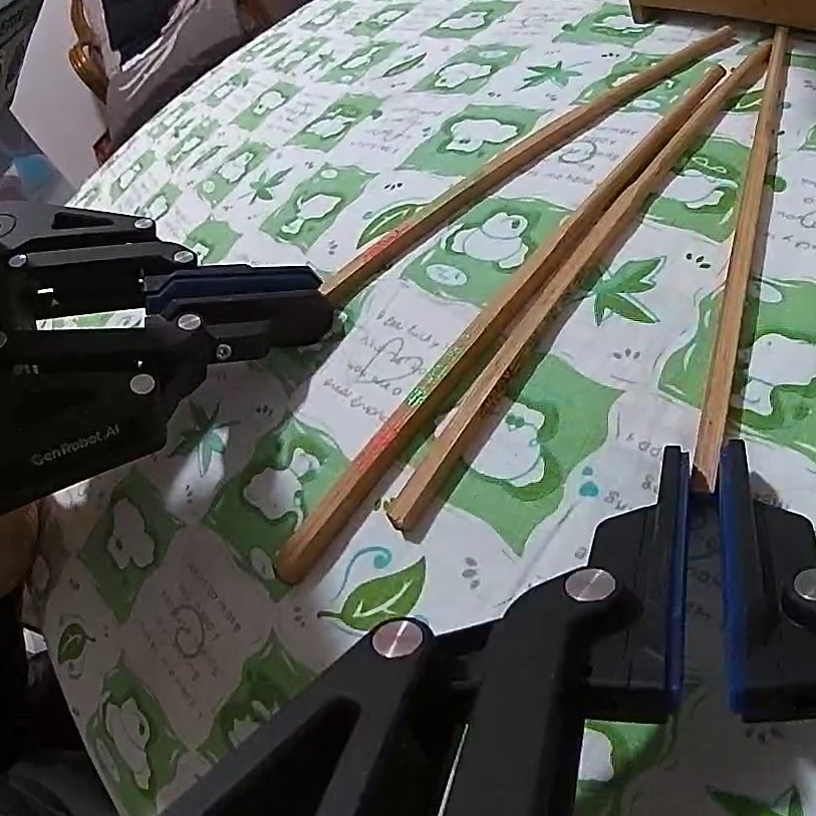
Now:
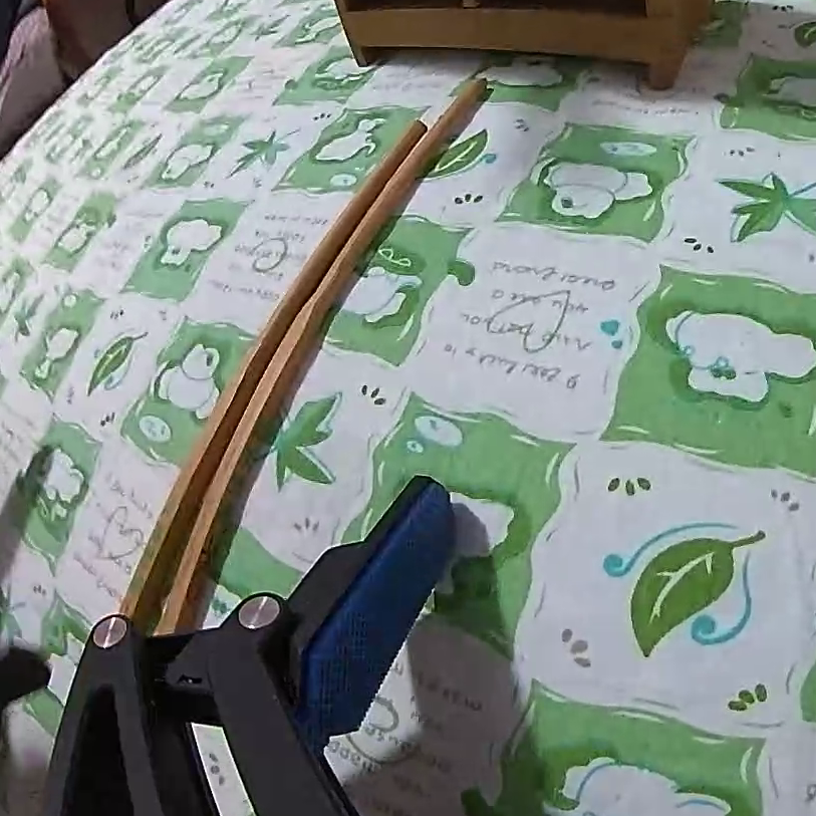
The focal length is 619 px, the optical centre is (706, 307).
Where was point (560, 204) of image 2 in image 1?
out of view
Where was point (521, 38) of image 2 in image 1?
[802, 17]
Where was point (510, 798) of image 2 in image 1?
hidden
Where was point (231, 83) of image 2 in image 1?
[500, 20]
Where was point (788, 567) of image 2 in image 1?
out of view
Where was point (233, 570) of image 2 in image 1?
[537, 390]
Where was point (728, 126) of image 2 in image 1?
out of view
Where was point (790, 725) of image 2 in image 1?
out of view
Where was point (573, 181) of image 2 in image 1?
out of view
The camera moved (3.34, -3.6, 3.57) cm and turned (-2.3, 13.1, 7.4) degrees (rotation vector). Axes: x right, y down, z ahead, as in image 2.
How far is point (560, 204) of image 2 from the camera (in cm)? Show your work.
In image 1: out of view, so can't triangulate
Depth ≈ 15.6 cm
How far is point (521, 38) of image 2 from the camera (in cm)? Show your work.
In image 1: (802, 17)
Lens distortion: too large to triangulate
Depth ≈ 18.8 cm
